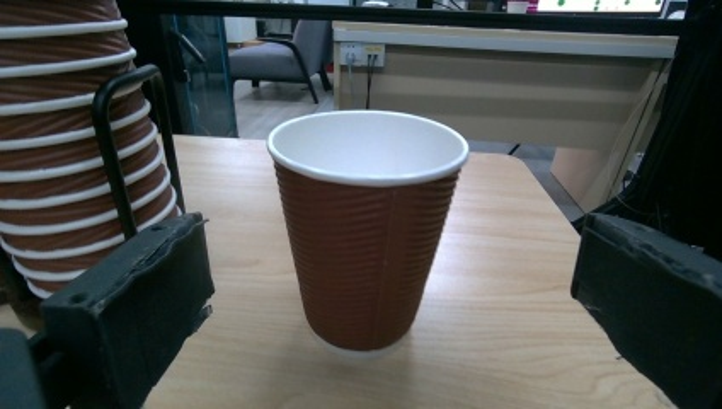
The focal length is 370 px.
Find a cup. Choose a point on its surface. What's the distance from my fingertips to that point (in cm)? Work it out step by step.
Where the fingertips would meet: at (389, 225), depth ≈ 11.2 cm
Cup: at (366, 230), depth ≈ 14.1 cm
Forward = object depth - fingertip depth = 14.1 - 11.2 = 2.9 cm
Right of the fingertips ≈ -0.6 cm
Down from the fingertips ≈ 0.4 cm
Straight-line distance = √(forward² + right² + down²) = √(2.9² + (-0.6)² + 0.4²) = 3.0 cm
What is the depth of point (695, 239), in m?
1.13
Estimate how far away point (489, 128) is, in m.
1.51
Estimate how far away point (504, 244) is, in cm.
29.0
